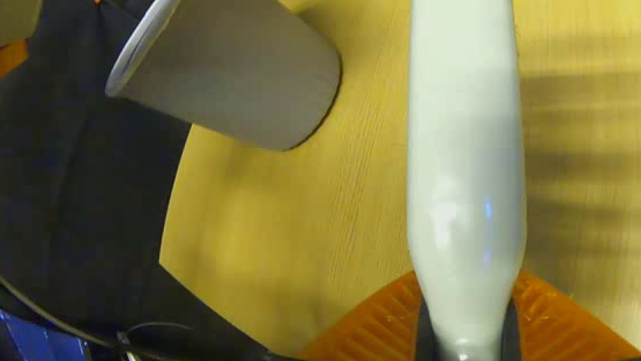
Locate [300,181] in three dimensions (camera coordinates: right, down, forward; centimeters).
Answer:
(-2.0, 0.1, 36.6)

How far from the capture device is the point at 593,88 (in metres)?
0.184

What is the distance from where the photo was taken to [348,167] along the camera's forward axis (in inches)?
12.82

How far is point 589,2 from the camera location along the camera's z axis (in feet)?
0.615

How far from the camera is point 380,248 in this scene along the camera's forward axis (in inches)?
11.28

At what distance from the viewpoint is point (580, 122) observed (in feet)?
0.617

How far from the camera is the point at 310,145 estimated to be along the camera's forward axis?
36.5 cm

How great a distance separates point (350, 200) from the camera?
0.318m

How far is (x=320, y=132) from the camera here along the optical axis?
358 millimetres

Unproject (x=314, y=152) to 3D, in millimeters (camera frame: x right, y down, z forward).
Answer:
(-6, -30, 359)

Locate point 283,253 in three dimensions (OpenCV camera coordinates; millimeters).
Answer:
(-41, 83, 368)

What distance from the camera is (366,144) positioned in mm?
316
